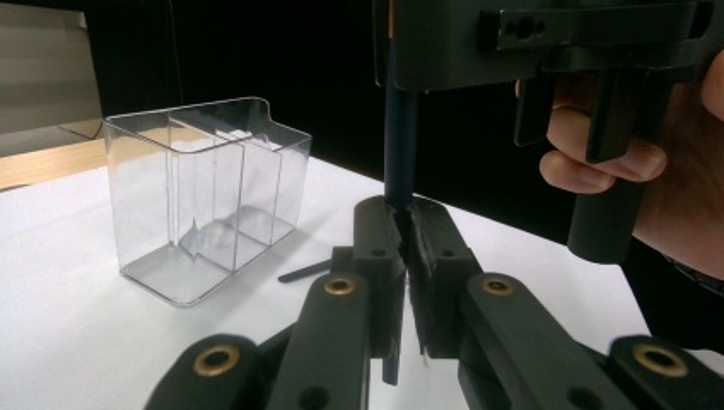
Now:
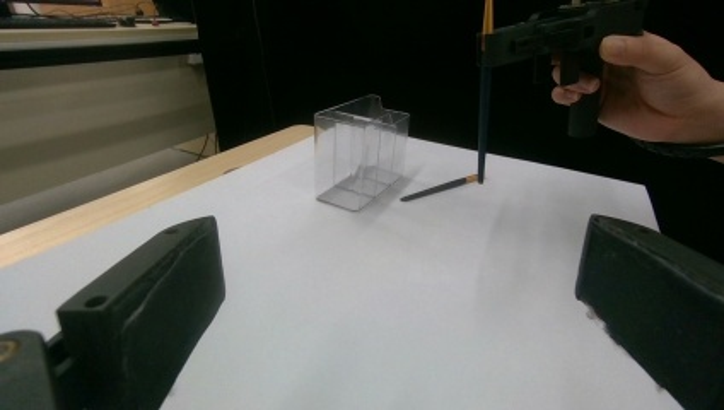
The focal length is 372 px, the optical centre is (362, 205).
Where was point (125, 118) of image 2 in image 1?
out of view
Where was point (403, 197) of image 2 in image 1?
[284, 274]
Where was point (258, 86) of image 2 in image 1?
[165, 68]
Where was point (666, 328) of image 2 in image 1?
on the gripper
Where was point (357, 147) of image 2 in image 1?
[184, 194]
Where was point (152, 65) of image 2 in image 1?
[22, 19]
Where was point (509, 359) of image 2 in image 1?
out of view
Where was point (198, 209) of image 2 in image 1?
out of view
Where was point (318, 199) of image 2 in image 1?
[123, 272]
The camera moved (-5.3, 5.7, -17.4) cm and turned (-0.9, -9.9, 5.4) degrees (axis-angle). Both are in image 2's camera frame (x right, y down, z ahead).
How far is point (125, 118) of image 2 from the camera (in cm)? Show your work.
Match in image 1: out of view, so can't triangulate
Depth by eye ≈ 147.8 cm
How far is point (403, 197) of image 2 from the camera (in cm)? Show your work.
Match in image 1: (284, 274)
Lens distortion: small
Without the rotation = (284, 274) rotated by (0.9, 9.9, -5.4) degrees = (356, 271)
Shift in y = 271 − 197 = 74 px
Pixels from centre = 271 − 205 = 66 px
Depth = (focal length × move down − pixels from centre × move ahead) / shift = (372 × 5.7 − 66 × (-17.4)) / 74 = (2120.4 − (-1148.4)) / 74 = 3268.8 / 74 = 44.2 cm
